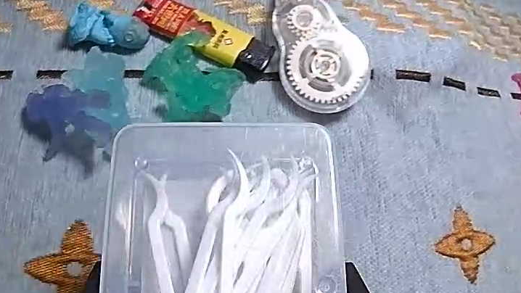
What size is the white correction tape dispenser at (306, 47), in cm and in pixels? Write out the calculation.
Actual size ≈ 6.7 cm
Edge pixels: (273, 9), (354, 102)
Size in pixels = √((354 - 273)² + (102 - 9)²) = 123 px
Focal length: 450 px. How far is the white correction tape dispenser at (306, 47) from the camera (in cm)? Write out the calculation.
Distance = focal length · actual size / size in pixels = 450 · 6.7 / 123 = 24.5 cm
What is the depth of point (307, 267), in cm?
10.8
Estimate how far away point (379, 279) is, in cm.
20.2
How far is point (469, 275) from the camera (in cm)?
21.0
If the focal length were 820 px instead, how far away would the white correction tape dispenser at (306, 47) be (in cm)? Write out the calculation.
Distance = focal length · actual size / size in pixels = 820 · 6.7 / 123 = 44.7 cm
